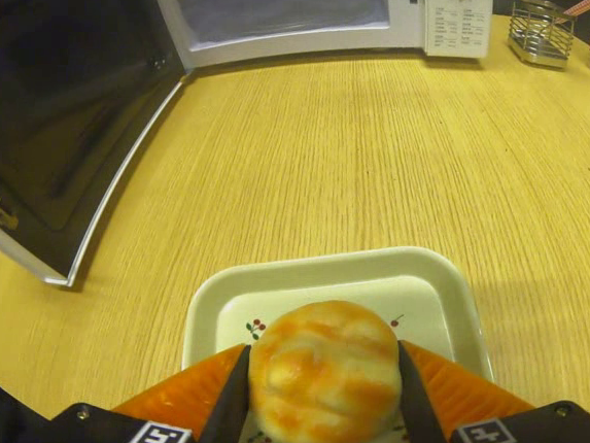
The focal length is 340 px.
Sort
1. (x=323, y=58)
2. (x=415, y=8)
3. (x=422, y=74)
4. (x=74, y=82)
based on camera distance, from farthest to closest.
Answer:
1. (x=323, y=58)
2. (x=422, y=74)
3. (x=415, y=8)
4. (x=74, y=82)

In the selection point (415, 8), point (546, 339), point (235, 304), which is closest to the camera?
point (546, 339)

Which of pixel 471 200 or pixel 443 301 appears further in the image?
pixel 471 200

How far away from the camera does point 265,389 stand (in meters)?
0.107

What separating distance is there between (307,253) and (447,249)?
3.44 inches

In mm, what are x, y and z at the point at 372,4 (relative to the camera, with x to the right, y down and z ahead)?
(80, -279, 296)

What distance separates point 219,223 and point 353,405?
182 millimetres

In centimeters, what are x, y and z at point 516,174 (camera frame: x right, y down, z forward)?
(16.5, -4.0, 21.2)

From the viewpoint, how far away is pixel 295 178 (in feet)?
0.843

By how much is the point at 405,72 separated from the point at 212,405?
378 mm

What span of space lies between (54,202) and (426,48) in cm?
40.6

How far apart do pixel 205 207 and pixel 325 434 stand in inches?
8.26

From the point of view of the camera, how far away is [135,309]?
8.51 inches

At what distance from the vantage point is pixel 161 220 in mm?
264

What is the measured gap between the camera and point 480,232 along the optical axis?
0.191 m

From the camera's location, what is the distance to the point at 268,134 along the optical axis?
301mm

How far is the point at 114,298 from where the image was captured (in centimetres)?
22.6

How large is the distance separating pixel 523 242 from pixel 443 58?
0.293 m

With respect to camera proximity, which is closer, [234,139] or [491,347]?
[491,347]

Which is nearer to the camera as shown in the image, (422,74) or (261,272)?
(261,272)

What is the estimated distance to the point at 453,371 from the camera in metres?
0.104

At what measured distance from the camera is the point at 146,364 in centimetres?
18.7

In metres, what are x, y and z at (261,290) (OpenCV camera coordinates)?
(-0.021, 0.047, 0.198)
